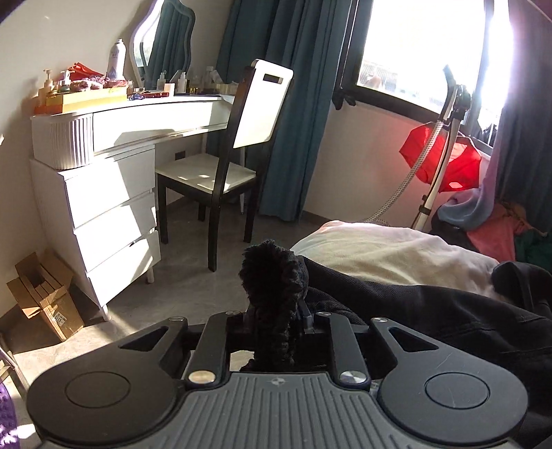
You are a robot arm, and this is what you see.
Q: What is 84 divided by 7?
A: 12
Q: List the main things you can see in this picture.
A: Chair, white drawers, mirror, curtains, window, cardboard box, bed, dark cloth, black gripper
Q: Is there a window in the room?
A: Yes, there is.
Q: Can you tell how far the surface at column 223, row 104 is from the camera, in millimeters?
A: Around 1006 mm.
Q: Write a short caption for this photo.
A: A black gripper holds up a bunched piece of dark fabric in a bedroom.
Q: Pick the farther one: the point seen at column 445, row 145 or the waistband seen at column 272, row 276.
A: The point seen at column 445, row 145.
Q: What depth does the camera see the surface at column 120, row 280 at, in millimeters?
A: Around 810 mm.
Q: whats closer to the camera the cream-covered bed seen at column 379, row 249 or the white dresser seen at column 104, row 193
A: The cream-covered bed.
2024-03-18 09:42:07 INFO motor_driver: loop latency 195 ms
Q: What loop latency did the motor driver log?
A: The logged loop latency was 195 ms.
